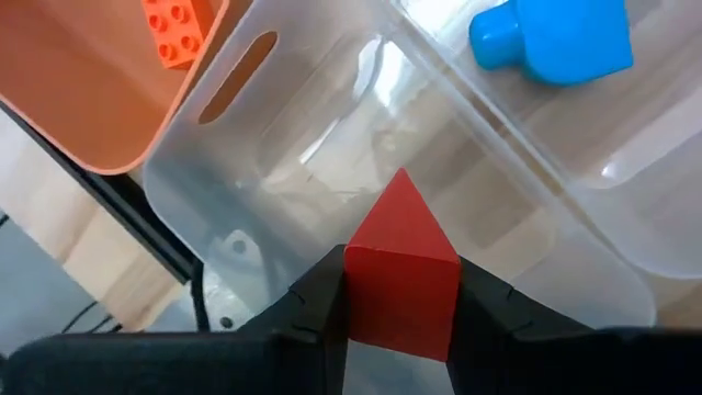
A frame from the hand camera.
(1) i need the depth for the red block seen at (400, 273)
Give it in cm.
Solution: Approx. 7.9 cm
(2) How far is the spot at (533, 236) from where the picture was taken? Give it in cm.
Solution: Approx. 21.2 cm
(3) the camera and the spot at (488, 370) less than 9 cm apart?
Solution: Yep
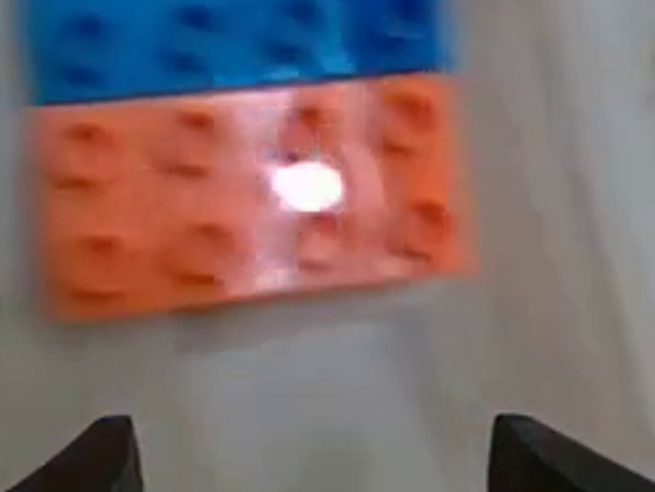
(4) i need the depth for the spot at (487, 3)
Give it in cm.
Solution: Approx. 16.3 cm
(5) How far is the joined blue-and-orange block seen at (236, 91) from where the picture was taken? Give it in cm.
Solution: Approx. 12.9 cm
(6) the camera and the spot at (307, 403) less than 7 cm apart?
Solution: Nope
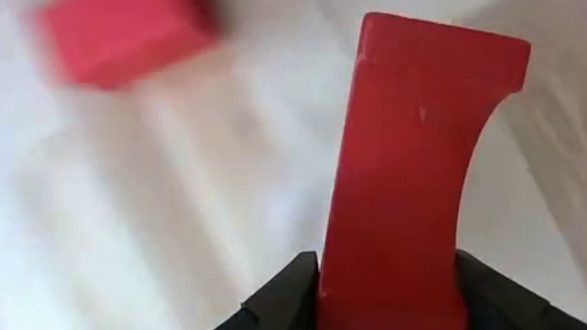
(7) i need the depth for the red block seen at (411, 182)
Give it in cm.
Solution: Approx. 8.5 cm
(8) How far is the spot at (316, 234) from where the picture was taken? Give it in cm.
Solution: Approx. 18.7 cm
(9) the camera and the spot at (305, 16) less than 12 cm apart?
Solution: Nope
